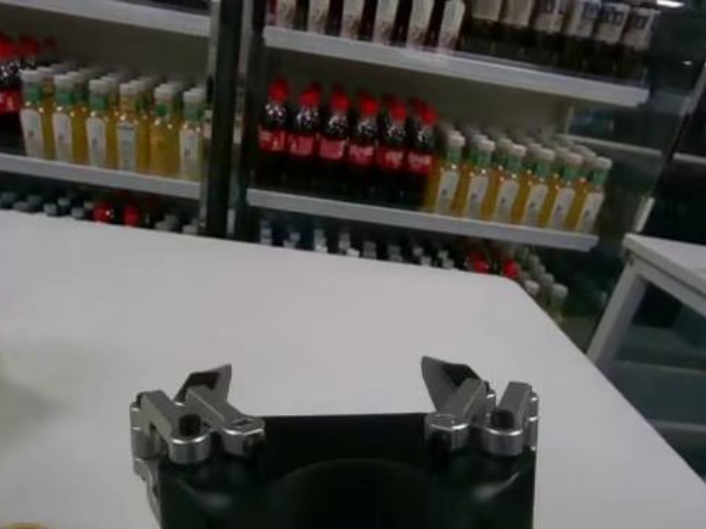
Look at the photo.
Prompt: Could you estimate how far the spot at x=377, y=151 is from the camera?
1) 64.4 cm 2) 113.3 cm 3) 36.6 cm
Response: 2

Prompt: Length of the straight line joining the spot at x=282, y=72 and the spot at x=485, y=370?
1) 182.1 cm 2) 106.7 cm 3) 310.6 cm
Response: 2

Prompt: Not the pixel distance, the real one: how far is the spot at x=688, y=82 from the spot at x=158, y=171?
1) 116.6 cm 2) 79.9 cm
Response: 1

Prompt: Let me check the distance from the spot at x=89, y=25 to the spot at x=377, y=151.
1) 39.9 cm 2) 85.1 cm 3) 387.5 cm 4) 181.6 cm
Response: 2

Prompt: Which one is deeper in the image, the spot at x=485, y=370 or the spot at x=158, y=171?
1) the spot at x=158, y=171 2) the spot at x=485, y=370
Response: 1

Prompt: Is the spot at x=677, y=102 more than 200 cm from where the picture was taken?
1) No 2) Yes
Response: 1

Prompt: does the spot at x=282, y=72 exceed 180 cm in distance from the camera
1) Yes 2) No
Response: 2

